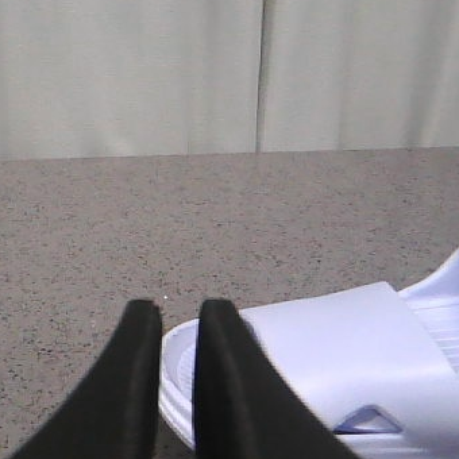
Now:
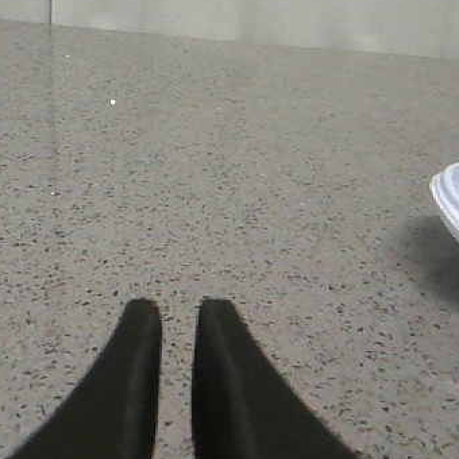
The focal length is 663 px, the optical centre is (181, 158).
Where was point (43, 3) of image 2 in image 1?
out of view
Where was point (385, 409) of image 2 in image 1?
out of view
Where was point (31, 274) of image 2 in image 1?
out of view
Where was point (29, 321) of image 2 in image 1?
out of view
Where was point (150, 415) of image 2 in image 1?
on the gripper
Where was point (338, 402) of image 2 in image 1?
out of view
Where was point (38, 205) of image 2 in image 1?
out of view
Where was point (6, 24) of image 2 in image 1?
out of view
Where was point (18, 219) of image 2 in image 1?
out of view
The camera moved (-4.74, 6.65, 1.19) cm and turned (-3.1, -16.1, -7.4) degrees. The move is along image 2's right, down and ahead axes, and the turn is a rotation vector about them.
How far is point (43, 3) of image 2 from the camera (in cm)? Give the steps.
Same point in image 1: out of view, so can't triangulate
Depth by eye ≈ 61.6 cm
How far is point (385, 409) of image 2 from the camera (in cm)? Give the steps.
Same point in image 1: out of view, so can't triangulate
Depth by eye ≈ 21.7 cm
